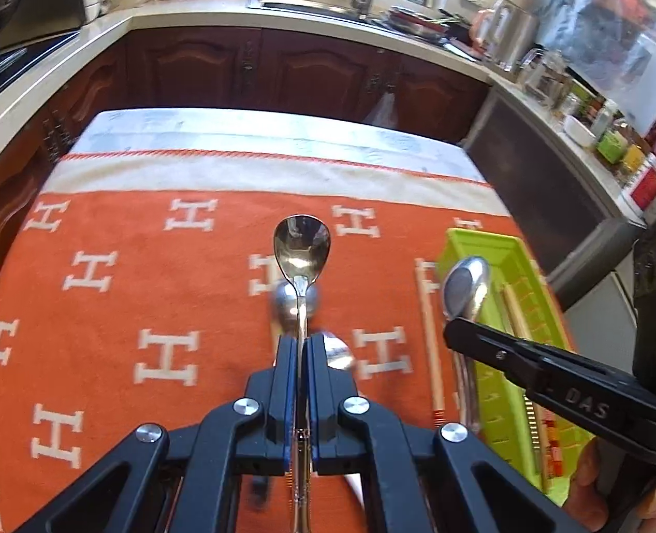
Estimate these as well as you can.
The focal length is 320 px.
green tray position in the image = column 508, row 247
the large steel spoon @ column 302, row 249 camera depth = 142mm
